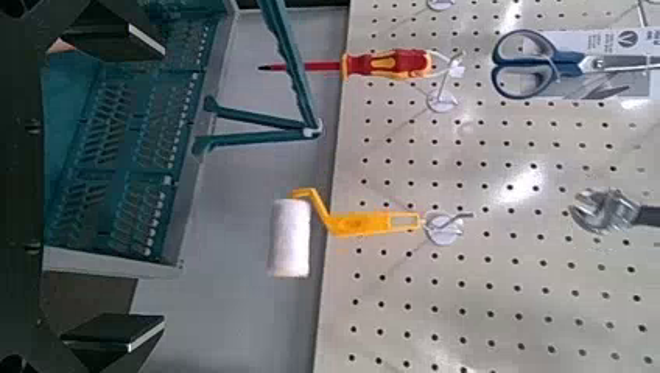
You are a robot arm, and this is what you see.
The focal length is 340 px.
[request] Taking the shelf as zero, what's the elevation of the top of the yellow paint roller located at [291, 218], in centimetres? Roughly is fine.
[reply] 11 centimetres
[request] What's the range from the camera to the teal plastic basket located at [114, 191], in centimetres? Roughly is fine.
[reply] 32 centimetres
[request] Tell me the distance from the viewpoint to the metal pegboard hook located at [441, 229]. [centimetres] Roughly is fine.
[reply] 39 centimetres
